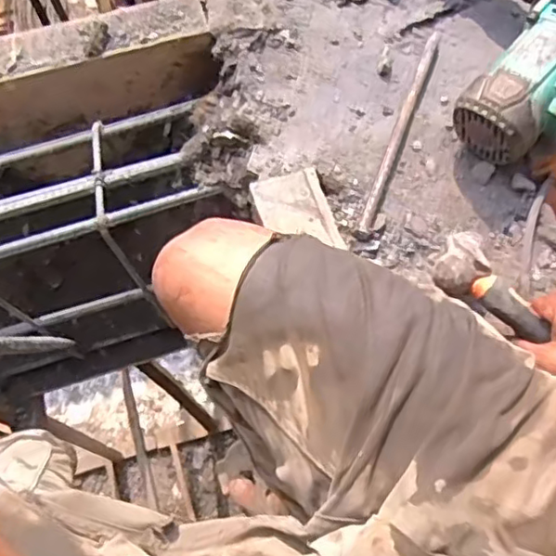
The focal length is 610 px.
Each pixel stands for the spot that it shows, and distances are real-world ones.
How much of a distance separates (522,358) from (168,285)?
0.926 feet

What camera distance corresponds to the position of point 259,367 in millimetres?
469

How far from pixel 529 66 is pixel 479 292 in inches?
8.66

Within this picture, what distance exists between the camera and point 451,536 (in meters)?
0.348

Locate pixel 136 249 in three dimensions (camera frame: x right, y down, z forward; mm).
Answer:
(-202, -41, 872)

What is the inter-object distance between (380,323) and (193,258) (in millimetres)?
165

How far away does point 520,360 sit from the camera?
43.4 centimetres

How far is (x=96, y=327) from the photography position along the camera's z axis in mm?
911

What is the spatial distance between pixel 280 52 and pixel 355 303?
0.367 meters

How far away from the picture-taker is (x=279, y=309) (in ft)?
1.508

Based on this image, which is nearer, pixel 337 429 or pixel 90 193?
pixel 337 429

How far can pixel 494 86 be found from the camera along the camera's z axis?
1.820 feet

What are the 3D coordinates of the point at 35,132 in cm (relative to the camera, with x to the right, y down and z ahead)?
(-29.3, -17.6, 74.2)

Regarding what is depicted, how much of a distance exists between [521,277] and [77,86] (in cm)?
52.7

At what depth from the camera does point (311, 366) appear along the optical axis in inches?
17.48

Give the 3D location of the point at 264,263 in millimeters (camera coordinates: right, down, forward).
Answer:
(-11, -12, 483)

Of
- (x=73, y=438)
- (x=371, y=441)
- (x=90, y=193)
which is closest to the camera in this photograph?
(x=371, y=441)

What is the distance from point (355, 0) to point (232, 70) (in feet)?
0.570

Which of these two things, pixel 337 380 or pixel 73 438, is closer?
pixel 337 380

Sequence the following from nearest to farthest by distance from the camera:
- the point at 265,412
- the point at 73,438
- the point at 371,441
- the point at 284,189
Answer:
the point at 371,441
the point at 265,412
the point at 284,189
the point at 73,438

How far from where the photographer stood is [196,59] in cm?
71.8

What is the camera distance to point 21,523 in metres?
0.381
